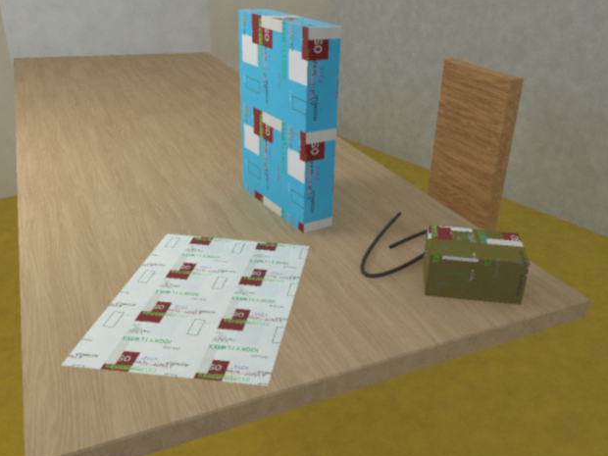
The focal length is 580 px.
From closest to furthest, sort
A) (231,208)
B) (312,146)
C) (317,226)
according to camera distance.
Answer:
(312,146), (317,226), (231,208)

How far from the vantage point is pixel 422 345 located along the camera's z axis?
2.080ft

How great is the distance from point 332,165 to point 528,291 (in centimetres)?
32.6

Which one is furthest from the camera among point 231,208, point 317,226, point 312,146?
point 231,208

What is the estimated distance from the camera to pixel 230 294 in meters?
0.721

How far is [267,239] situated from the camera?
854mm

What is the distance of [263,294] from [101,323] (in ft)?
0.611

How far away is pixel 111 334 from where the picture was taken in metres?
0.645

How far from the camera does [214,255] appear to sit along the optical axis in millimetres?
809

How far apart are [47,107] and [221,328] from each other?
1.041 meters

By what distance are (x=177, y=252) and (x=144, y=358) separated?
0.228m

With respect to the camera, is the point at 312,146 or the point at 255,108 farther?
the point at 255,108

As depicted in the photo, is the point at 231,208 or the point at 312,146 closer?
the point at 312,146

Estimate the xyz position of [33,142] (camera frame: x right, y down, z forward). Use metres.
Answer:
(-0.546, -0.173, 1.217)

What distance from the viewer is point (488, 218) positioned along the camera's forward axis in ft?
7.040

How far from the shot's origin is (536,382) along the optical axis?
1.957 metres

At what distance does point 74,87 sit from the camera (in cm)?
164.6

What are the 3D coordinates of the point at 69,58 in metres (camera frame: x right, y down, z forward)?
(-0.789, -0.572, 2.015)

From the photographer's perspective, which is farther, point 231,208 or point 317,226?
point 231,208

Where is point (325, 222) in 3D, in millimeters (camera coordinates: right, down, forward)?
(33, -9, 889)

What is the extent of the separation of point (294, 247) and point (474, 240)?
0.830 feet

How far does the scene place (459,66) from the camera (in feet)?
7.044

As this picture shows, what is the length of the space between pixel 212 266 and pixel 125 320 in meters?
0.147
